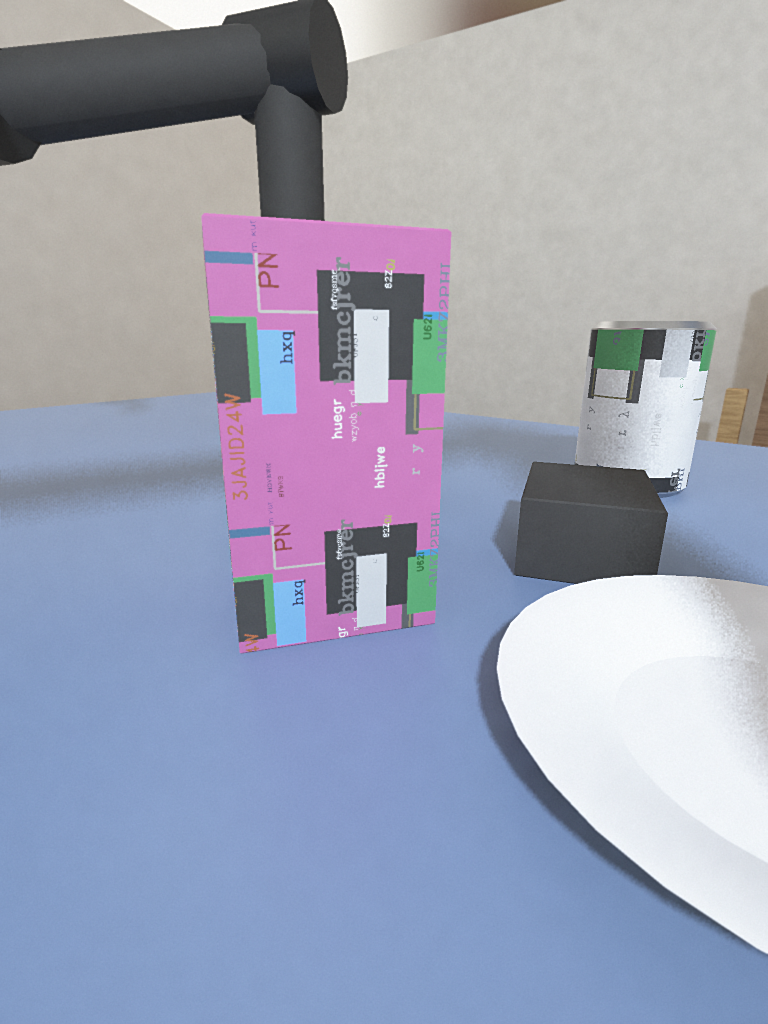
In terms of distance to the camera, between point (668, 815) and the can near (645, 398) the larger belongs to the can near (645, 398).
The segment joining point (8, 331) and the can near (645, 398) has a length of 3356 mm.
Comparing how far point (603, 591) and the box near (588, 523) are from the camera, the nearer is point (603, 591).
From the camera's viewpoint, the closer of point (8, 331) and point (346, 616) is point (346, 616).
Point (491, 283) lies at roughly 3590 mm from the camera.
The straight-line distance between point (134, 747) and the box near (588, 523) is 179 mm.
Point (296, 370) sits 158 mm from the camera.
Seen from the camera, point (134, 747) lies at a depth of 140 mm.
